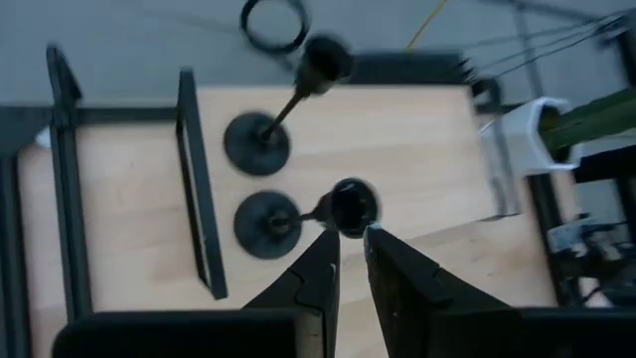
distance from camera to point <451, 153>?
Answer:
About 44.6 cm
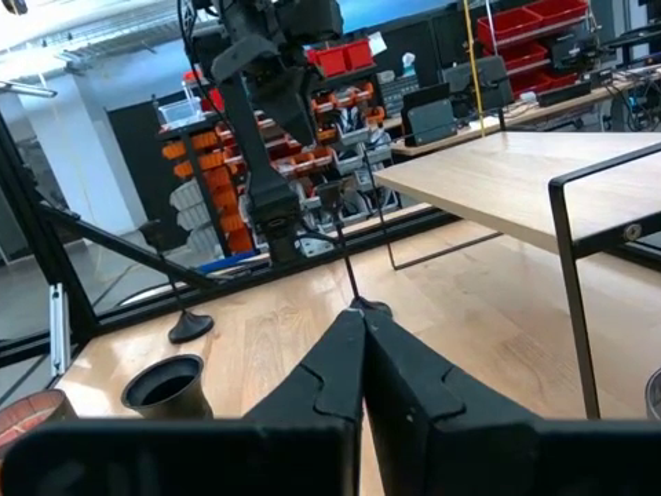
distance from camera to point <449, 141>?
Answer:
About 224.9 cm
